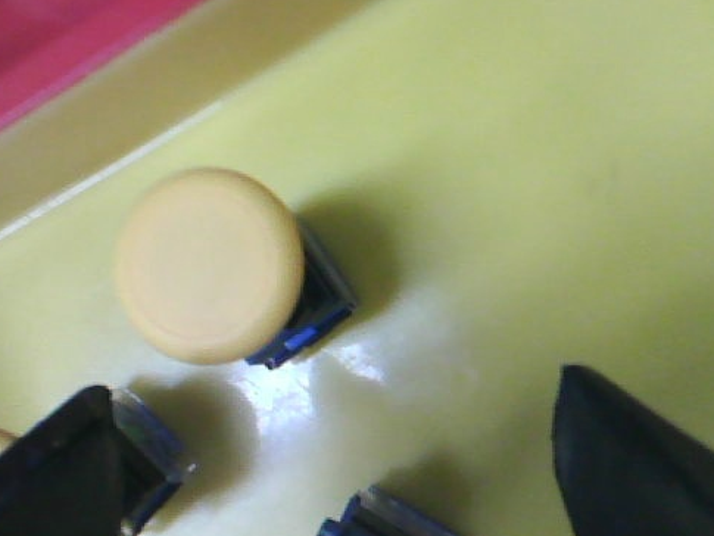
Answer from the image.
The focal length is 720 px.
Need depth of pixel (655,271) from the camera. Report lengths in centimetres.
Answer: ~20.3 centimetres
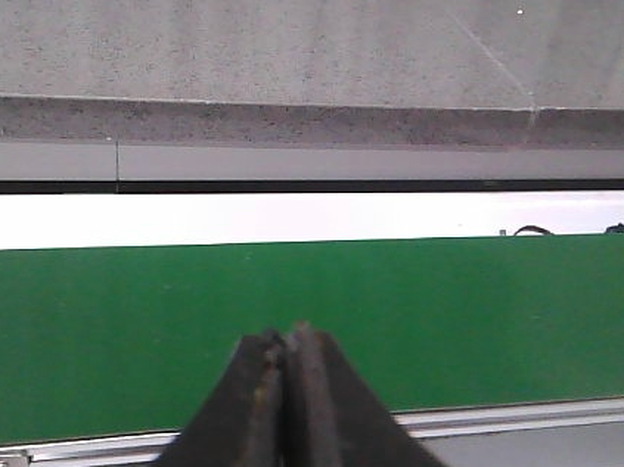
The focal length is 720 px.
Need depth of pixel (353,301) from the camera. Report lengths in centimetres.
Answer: ~45.8 centimetres
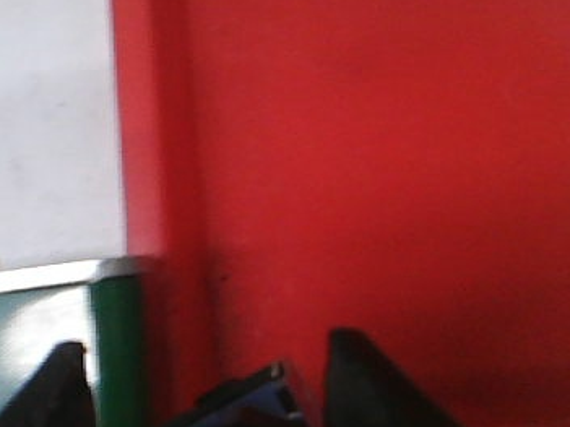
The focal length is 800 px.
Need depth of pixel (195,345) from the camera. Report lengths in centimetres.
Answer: ~25.0 centimetres
